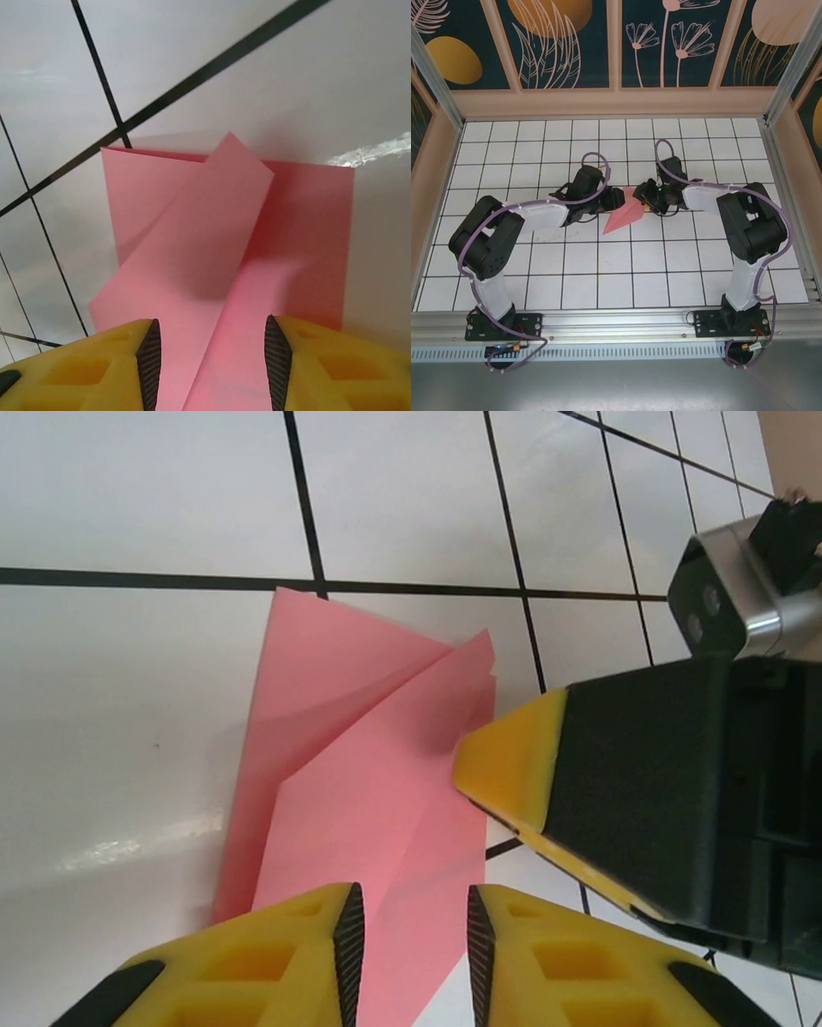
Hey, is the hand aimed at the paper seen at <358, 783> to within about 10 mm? No
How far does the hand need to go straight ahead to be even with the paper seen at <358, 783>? 65 mm
